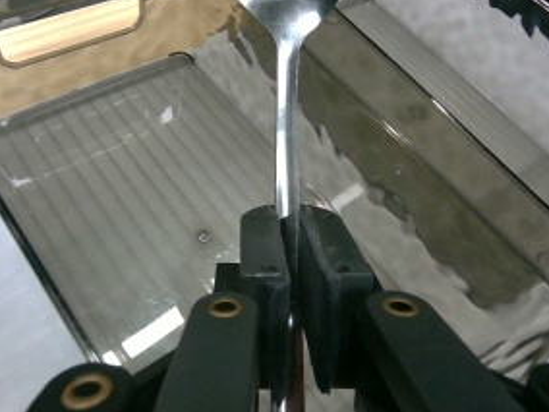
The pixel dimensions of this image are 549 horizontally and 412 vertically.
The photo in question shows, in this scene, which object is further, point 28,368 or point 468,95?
point 468,95

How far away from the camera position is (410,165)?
193 mm

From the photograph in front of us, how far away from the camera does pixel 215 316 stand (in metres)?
0.07

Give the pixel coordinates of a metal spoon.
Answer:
[287, 124]

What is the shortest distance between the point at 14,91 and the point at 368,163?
0.20 metres

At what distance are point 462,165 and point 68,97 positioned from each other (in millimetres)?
228

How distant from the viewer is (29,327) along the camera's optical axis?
184 millimetres

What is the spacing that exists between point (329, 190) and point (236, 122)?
7.6 centimetres

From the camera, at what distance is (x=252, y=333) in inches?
2.53

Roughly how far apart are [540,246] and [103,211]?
215mm

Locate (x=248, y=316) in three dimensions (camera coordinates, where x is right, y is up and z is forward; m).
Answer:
(-0.004, -0.018, 0.069)

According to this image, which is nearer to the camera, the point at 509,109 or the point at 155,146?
the point at 155,146

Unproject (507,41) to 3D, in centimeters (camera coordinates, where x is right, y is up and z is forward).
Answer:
(17.0, 12.0, 31.6)

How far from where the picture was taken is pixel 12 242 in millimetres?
201

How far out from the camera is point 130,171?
9.27 inches

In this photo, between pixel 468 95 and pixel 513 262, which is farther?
pixel 468 95

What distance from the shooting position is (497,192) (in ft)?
0.67

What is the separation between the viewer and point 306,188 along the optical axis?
0.846ft
